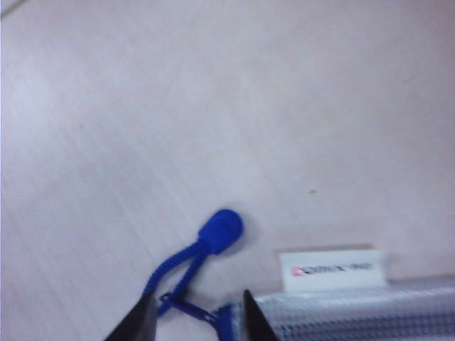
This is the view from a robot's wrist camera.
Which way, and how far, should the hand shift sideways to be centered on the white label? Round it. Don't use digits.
Five centimetres right.
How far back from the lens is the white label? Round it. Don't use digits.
Thirteen centimetres.
